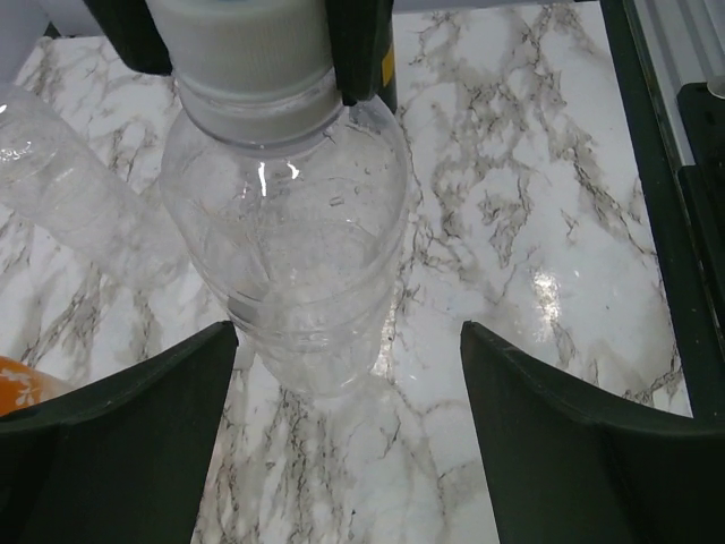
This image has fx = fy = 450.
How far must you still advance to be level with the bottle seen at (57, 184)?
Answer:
Close to 136 mm.
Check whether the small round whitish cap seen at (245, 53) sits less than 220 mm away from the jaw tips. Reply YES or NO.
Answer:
YES
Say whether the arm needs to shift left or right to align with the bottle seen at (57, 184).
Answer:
Hmm, left.
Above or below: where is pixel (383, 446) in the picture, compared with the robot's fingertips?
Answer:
Pixel (383, 446) appears below the robot's fingertips in the picture.
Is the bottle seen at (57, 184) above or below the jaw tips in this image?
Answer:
In the image, the bottle seen at (57, 184) is above the jaw tips.
